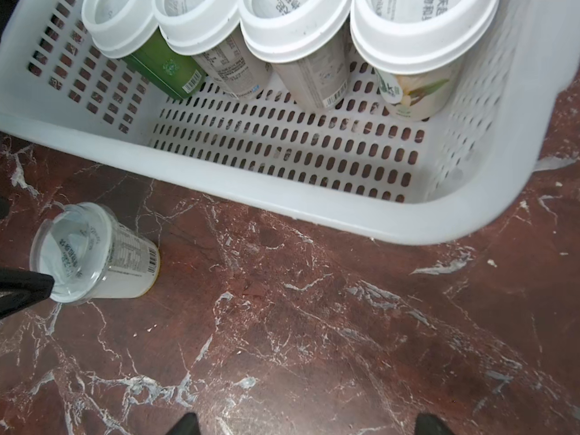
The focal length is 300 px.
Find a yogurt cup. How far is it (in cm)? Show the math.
Pixel: (99, 261)
Edge pixels: (89, 202), (98, 297)
Size in the image = √((98 - 89)² + (297 - 202)²) = 95 px
Actual size ≈ 6.8 cm
Depth = focal length × actual size / size in the image = 300 × 6.8 / 95 = 21.5 cm
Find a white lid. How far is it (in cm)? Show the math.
Pixel: (410, 48)
Edge pixels: (352, 37), (480, 37)
Size in the image = 480 - 352 = 128 px
Actual size ≈ 6.3 cm
Depth = focal length × actual size / size in the image = 300 × 6.3 / 128 = 14.8 cm
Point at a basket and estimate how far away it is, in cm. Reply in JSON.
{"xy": [366, 173], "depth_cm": 22.3}
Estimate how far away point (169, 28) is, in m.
0.200
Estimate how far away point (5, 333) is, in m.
0.310
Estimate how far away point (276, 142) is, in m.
0.250
